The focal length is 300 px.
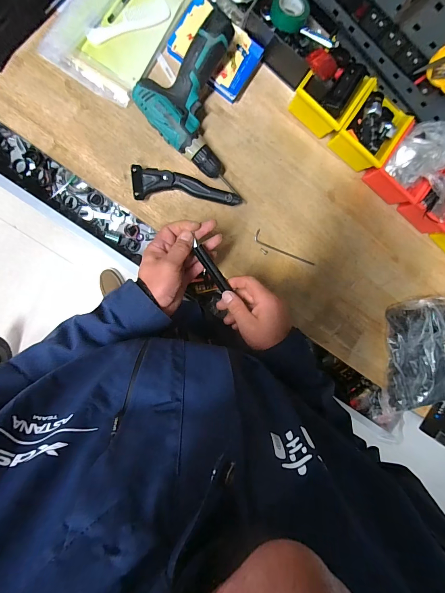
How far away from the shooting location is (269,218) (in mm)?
597

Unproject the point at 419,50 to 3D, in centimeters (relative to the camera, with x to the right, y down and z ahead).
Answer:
(31.4, -39.3, 47.3)

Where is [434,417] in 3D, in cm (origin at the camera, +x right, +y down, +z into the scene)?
(50.2, 28.5, 70.0)

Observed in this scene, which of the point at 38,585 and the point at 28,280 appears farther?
the point at 28,280

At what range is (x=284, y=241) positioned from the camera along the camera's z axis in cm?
61.0

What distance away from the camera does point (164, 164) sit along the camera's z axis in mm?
548

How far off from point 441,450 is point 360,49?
33.39 inches

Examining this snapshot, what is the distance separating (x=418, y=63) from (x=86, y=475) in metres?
0.715

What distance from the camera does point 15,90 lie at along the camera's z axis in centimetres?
48.3

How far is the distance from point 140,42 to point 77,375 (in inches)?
21.77

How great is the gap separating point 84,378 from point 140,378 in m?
0.051

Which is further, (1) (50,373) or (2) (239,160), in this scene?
(2) (239,160)

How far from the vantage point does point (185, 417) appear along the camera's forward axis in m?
0.255

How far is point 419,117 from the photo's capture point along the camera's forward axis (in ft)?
1.872

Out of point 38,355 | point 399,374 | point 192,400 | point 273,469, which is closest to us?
point 273,469

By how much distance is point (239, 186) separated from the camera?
22.69 inches

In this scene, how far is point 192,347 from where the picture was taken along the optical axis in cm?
33.4

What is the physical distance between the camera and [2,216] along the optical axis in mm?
1216

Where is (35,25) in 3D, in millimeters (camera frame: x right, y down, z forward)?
(-307, -445, 486)

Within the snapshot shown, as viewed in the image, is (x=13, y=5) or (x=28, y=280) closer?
(x=13, y=5)

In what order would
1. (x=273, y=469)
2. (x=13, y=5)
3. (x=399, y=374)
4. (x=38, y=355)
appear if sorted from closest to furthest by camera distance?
(x=273, y=469)
(x=38, y=355)
(x=13, y=5)
(x=399, y=374)

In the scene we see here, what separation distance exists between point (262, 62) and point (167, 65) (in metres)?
0.178

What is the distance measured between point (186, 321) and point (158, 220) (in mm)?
199
